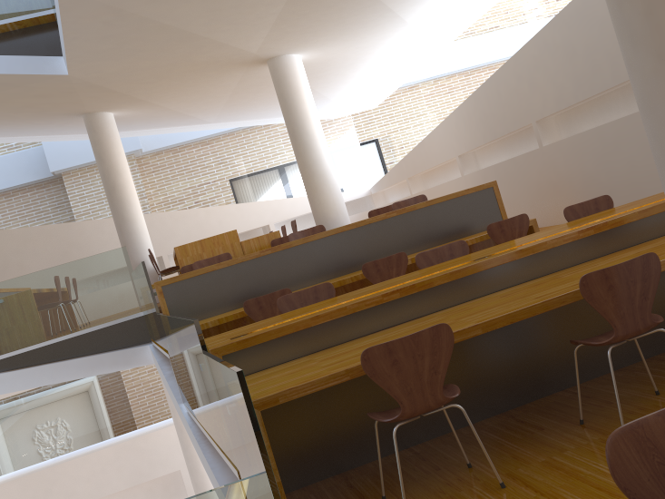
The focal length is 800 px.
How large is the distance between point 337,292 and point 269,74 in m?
4.77

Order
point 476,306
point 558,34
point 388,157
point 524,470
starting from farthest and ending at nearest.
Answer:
1. point 388,157
2. point 558,34
3. point 476,306
4. point 524,470

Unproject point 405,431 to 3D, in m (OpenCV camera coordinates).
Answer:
(0.37, 0.92, 4.12)

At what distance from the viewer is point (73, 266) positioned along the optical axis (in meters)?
9.03

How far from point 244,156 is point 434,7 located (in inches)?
238

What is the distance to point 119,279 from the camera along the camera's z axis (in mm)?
9122

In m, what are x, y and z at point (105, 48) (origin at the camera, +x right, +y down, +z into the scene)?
(-2.31, -2.05, 8.16)

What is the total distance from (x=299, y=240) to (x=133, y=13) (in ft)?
8.15

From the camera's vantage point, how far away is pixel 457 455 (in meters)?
3.75

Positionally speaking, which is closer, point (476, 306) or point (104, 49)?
point (476, 306)

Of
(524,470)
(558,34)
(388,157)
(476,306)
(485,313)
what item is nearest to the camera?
(524,470)

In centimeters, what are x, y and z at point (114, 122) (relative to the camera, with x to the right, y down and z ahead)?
(-320, -186, 1184)

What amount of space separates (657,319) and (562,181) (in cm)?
440

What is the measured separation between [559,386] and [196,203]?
34.2ft

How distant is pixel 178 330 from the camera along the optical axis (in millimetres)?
5053

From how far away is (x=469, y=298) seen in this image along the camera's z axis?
14.0 feet

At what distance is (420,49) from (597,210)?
543 centimetres

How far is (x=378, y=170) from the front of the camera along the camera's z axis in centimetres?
1392

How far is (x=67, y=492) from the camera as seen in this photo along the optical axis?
13.2 m

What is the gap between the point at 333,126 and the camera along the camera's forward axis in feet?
47.6

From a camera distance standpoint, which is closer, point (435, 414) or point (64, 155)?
point (435, 414)

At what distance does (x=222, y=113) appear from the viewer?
1312 centimetres

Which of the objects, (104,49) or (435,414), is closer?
(435,414)
